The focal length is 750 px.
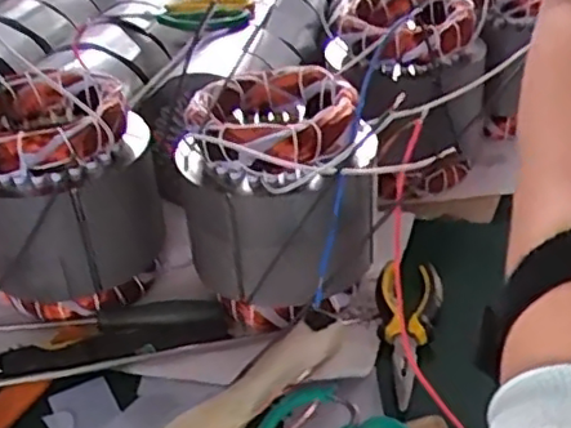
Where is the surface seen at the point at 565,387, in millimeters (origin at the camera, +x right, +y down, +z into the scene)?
(69, 43, 186)

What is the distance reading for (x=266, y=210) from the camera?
53.0 cm

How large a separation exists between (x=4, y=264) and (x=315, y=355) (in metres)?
0.250

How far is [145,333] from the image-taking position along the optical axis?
0.597 metres

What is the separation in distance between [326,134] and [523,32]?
1.191ft

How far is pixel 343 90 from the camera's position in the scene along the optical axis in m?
0.564

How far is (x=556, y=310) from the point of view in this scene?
8.08 inches

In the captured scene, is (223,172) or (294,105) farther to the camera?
(294,105)

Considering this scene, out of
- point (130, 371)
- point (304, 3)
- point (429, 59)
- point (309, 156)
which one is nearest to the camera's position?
point (309, 156)

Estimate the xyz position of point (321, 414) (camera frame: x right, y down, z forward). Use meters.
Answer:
(0.025, 0.137, 0.513)

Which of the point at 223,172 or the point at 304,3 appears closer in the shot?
the point at 223,172

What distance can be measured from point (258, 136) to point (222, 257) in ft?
0.352

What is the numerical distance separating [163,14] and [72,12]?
0.245 meters

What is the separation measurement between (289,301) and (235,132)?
0.145 metres

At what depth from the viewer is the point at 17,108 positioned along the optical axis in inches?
24.58

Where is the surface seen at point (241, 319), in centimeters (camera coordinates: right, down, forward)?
(-3.6, 8.7, 61.9)

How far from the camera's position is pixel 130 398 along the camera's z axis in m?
0.561

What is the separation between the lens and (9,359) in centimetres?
57.3

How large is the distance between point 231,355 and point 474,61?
35.7 cm

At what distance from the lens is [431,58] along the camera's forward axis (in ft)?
2.260

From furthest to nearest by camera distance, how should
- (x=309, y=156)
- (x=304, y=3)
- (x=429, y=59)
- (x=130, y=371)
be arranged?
(x=304, y=3) → (x=429, y=59) → (x=130, y=371) → (x=309, y=156)

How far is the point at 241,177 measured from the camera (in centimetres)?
54.3
